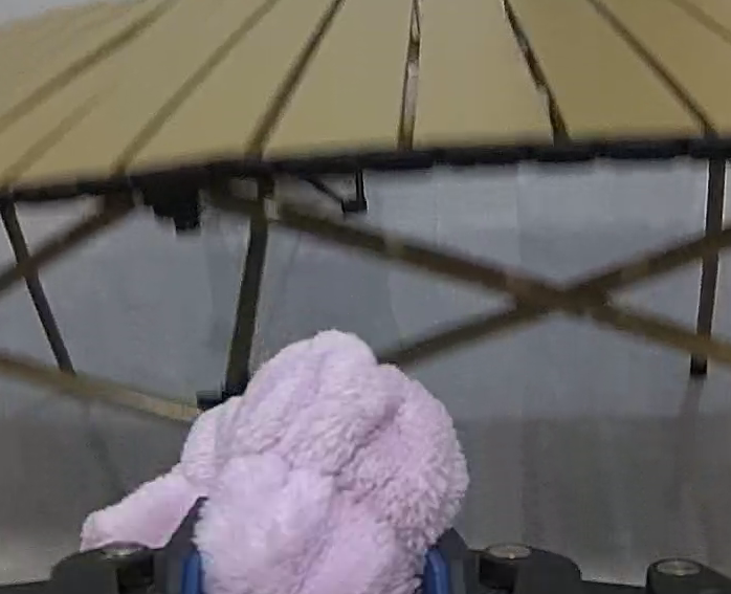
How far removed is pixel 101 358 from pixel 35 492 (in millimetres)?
270

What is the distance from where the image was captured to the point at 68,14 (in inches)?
30.61

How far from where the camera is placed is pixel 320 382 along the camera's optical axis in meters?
0.126

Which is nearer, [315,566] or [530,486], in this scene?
[315,566]

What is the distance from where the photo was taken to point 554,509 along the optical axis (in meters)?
0.755

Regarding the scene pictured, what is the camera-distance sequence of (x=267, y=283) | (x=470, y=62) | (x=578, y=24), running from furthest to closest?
(x=267, y=283), (x=578, y=24), (x=470, y=62)

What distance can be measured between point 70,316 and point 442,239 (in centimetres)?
61.5

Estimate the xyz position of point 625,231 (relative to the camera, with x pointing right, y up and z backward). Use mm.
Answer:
(424, 109, -1218)

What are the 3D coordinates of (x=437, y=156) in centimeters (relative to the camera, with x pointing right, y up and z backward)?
(2.7, 5.2, -28.6)

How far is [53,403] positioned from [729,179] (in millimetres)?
1219

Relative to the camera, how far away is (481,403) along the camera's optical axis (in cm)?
90.7

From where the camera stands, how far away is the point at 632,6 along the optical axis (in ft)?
1.513

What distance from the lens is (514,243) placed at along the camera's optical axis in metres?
1.214

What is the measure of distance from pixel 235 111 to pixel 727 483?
656 millimetres

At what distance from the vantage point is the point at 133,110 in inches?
14.97

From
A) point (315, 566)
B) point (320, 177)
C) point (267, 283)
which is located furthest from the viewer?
point (267, 283)

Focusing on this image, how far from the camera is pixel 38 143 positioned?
1.188 feet

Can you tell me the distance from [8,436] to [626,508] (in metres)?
0.775

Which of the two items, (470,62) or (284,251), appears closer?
(470,62)

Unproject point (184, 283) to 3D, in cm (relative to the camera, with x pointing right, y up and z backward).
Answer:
(-29.2, 2.3, -124.1)

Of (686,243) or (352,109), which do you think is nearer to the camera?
(352,109)

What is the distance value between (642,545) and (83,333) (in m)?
0.861

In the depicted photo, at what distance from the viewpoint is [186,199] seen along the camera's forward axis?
36.9 centimetres
